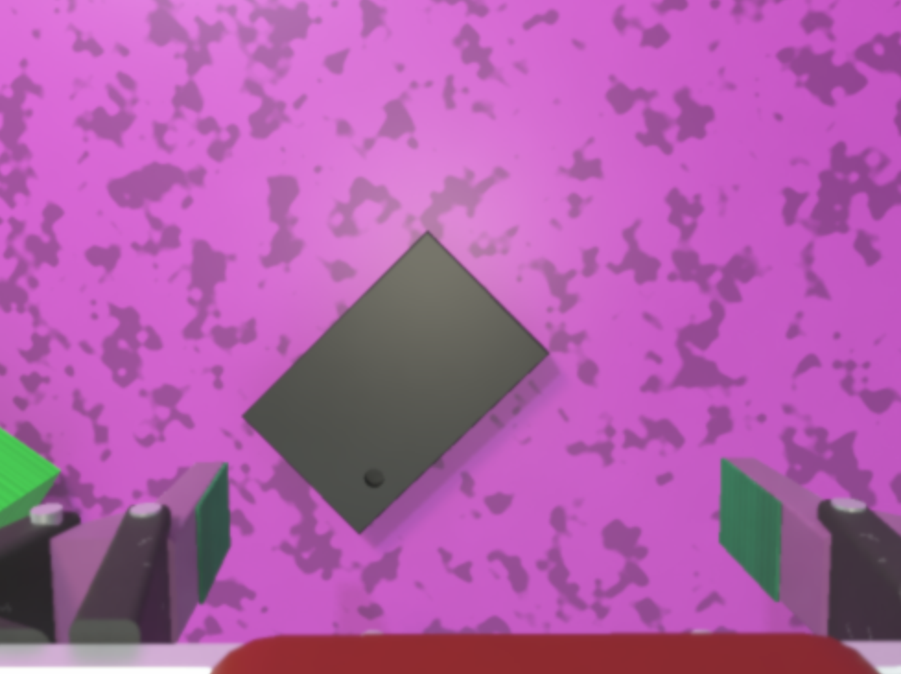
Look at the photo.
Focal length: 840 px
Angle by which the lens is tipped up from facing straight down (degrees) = 8
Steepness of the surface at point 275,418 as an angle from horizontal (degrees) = 0
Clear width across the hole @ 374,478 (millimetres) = 5
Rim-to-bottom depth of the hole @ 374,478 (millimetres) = 3
